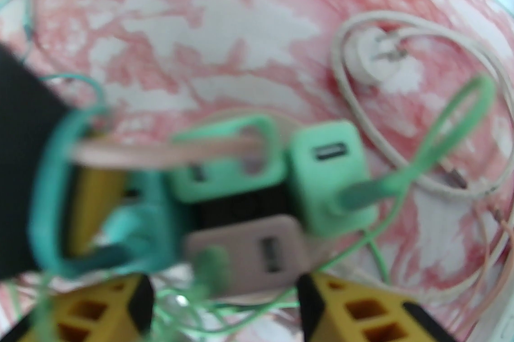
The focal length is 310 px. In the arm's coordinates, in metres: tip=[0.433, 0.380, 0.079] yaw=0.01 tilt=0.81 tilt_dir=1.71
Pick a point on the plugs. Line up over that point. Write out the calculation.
Plugs: pixel (246, 259)
Going straight down, the gripper lands at: (233, 293)
Gap right in the image ≈ 0.004 m
Gap up in the image ≈ 0.012 m
Image right, in the arm's axes = (cos(yaw), sin(yaw)) = (cos(0.01), sin(0.01)) = (1.000, 0.010)
Image up, in the arm's axes = (-sin(yaw), cos(yaw)) = (-0.010, 1.000)
Move = gap right × image right + gap up × image up = 0.004 × (1.000, 0.010) + 0.012 × (-0.010, 1.000) = (0.004, 0.012) m
Target = tip + move = (0.433, 0.380) + (0.004, 0.012) = (0.437, 0.392) m
Length of the move = √(0.004² + 0.012²) = 0.013 m
Lined up to begin with (within 0.02 m)? 0.013 < 0.02, so yes
